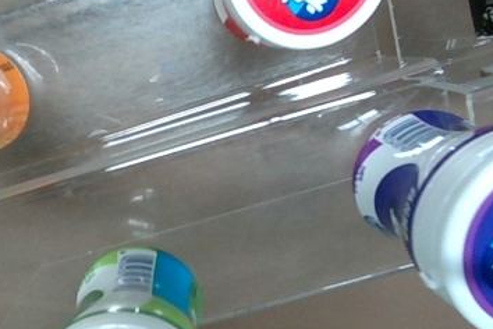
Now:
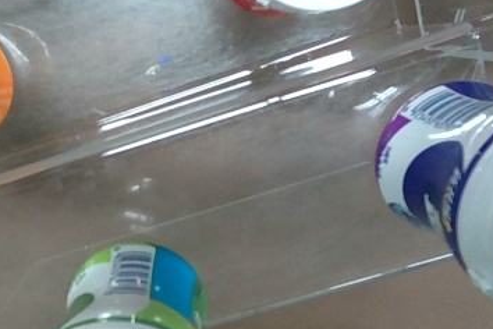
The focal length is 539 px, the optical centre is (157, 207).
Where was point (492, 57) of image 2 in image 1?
[455, 89]
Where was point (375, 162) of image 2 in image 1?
[352, 179]
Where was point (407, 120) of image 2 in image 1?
[379, 143]
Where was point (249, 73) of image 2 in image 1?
[245, 95]
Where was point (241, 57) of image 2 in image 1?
[237, 81]
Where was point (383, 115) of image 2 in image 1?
[362, 135]
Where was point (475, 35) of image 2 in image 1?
[439, 70]
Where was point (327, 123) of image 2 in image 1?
[311, 144]
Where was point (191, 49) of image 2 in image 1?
[192, 70]
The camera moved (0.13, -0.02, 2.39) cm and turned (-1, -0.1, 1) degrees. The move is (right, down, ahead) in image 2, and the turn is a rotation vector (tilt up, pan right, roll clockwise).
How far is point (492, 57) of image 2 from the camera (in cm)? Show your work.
Same point in image 1: (455, 89)
Lens distortion: small
With the camera's turn undone = (455, 89) rotated by (1, 0.1, -1) degrees = (455, 74)
Disparity in x = 455 − 492 = -37 px
Pixels from centre = 455 − 157 = 298 px
Depth = (focal length × move right − pixels from centre × move ahead) / disparity = (539 × 0.13 − 298 × 2.39) / (-37) = (70.07 − 712.22) / (-37) = -642.15 / (-37) = 17.4 cm
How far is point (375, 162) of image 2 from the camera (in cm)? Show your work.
Same point in image 1: (352, 179)
Lens distortion: small
With the camera's turn undone = (352, 179) rotated by (1, 0.1, -1) degrees = (353, 166)
Disparity in x = 353 − 375 = -22 px
Pixels from centre = 353 − 157 = 196 px
Depth = (focal length × move right − pixels from centre × move ahead) / disparity = (539 × 0.13 − 196 × 2.39) / (-22) = (70.07 − 468.44) / (-22) = -398.37 / (-22) = 18.1 cm
